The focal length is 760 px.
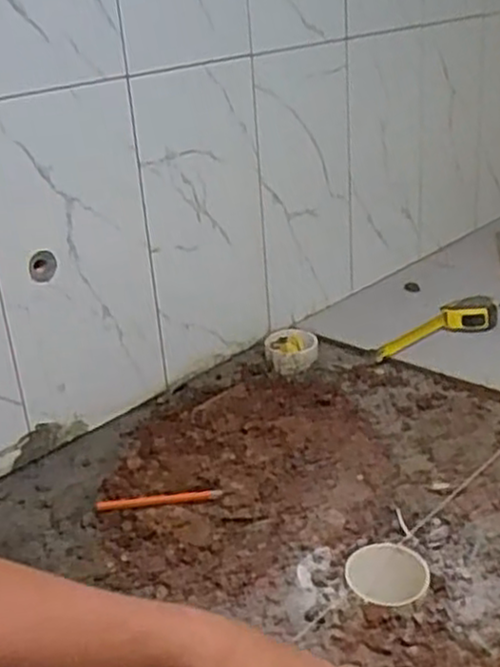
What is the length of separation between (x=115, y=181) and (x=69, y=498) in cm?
44.8

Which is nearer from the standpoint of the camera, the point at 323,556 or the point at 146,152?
the point at 323,556

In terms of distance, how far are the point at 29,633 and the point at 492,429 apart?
0.86 metres

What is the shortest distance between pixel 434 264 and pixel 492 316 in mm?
396

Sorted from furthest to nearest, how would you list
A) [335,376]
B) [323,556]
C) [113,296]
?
[335,376], [113,296], [323,556]

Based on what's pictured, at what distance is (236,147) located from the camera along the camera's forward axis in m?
1.21

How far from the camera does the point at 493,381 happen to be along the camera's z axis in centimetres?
120.1

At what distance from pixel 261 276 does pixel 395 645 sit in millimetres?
707

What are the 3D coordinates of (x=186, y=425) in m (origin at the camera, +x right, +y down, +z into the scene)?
(-0.097, 0.140, 1.158)

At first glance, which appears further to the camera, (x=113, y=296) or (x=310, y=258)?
(x=310, y=258)

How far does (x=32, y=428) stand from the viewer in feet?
3.57

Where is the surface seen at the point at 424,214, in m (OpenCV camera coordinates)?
(0.394, -0.269, 1.713)

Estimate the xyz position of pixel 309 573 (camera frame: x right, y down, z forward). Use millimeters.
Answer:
(67, 271, 871)

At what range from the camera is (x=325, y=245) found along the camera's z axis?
57.72 inches

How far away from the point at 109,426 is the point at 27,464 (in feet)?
0.48

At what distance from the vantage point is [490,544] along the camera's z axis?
2.919 ft

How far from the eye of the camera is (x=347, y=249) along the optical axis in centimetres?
151.5

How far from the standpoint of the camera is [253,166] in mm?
1236

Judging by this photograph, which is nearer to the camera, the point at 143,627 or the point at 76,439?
the point at 143,627

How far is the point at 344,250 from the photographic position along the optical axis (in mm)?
1506

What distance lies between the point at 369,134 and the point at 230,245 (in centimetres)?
41.6

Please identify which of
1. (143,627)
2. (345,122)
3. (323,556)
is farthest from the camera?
(345,122)

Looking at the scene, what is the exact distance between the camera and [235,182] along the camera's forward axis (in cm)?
122.6
